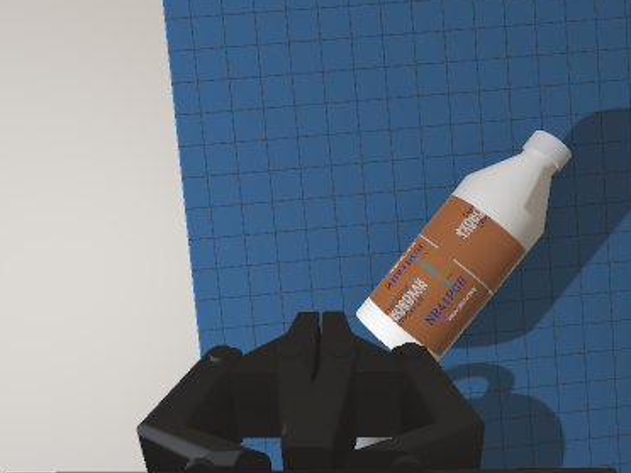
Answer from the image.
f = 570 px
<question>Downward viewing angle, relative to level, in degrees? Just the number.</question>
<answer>86</answer>
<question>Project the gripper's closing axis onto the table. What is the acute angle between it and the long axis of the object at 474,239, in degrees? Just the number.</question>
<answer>50</answer>
